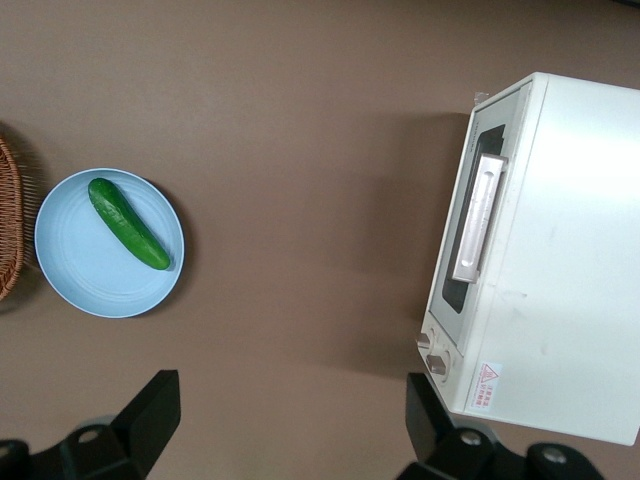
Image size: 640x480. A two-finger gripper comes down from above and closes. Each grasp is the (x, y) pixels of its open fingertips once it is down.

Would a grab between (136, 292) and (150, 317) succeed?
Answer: Yes

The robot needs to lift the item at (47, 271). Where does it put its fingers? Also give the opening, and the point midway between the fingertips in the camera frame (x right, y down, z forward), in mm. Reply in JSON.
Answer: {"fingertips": [[109, 236], [158, 213]], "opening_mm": 87, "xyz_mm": [-291, -23, 584]}

